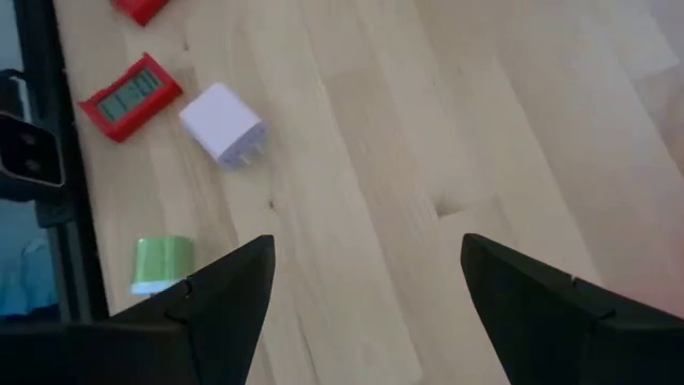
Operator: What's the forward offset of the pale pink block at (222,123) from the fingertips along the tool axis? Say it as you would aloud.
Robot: fourteen centimetres
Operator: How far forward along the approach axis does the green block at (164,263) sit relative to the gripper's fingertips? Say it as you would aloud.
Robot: nine centimetres
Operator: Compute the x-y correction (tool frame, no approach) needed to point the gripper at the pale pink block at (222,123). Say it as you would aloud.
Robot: nine centimetres to the left, two centimetres up
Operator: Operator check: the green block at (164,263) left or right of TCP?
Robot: left
